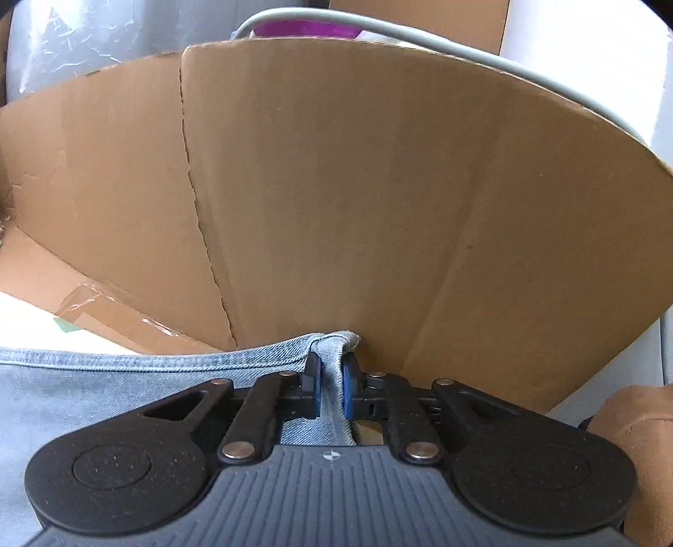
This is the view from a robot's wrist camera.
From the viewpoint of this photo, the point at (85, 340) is 21.1 cm away.
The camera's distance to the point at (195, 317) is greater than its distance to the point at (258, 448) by 14.7 cm.
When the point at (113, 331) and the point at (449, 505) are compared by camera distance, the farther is the point at (113, 331).
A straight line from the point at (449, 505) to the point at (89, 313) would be 32.9 cm long.
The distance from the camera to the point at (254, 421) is 7.2 cm.
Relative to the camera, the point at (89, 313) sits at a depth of 24.0 cm.
